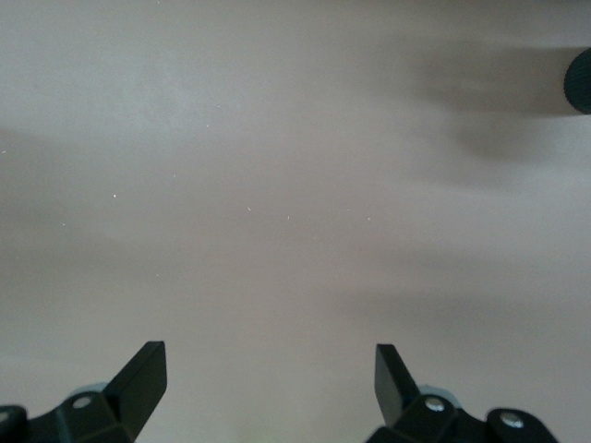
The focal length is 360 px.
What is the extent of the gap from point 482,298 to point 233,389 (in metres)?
0.456

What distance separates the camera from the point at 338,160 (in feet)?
1.828

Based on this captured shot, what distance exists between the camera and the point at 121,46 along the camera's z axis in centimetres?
53.7

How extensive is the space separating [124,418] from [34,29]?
0.648 meters

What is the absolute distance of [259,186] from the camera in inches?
22.37

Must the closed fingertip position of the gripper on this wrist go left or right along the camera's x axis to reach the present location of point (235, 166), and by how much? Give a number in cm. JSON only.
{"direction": "left", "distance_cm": 8.7}

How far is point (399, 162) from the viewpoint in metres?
0.555

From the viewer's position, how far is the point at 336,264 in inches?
23.09

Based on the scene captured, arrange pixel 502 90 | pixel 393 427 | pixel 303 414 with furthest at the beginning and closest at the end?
pixel 303 414
pixel 502 90
pixel 393 427

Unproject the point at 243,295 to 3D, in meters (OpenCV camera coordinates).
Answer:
(-0.092, 0.122, 0.601)

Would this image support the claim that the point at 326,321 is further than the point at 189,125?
Yes

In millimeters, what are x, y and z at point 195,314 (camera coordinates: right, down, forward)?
(-175, 156, 609)

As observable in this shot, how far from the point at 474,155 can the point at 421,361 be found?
0.353 metres

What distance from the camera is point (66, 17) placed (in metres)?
0.532

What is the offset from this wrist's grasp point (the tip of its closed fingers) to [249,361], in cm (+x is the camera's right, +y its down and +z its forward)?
(-7.3, 18.2, 45.8)

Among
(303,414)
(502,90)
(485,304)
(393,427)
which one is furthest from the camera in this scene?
(303,414)

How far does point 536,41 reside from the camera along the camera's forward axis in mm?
518

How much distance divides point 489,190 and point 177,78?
0.514 m

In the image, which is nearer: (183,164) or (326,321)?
(183,164)

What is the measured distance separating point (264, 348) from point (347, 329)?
0.147 metres

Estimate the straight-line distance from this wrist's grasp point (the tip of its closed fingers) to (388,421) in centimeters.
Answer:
5.7

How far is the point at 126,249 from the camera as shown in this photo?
593 mm

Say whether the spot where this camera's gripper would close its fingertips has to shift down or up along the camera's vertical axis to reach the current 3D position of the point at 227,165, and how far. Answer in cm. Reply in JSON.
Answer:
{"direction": "up", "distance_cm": 15.0}

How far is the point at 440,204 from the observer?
0.565 meters

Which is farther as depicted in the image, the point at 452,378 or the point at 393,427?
the point at 452,378

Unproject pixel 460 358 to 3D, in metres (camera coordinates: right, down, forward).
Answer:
(0.279, 0.233, 0.609)

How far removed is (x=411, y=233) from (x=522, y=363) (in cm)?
30.4
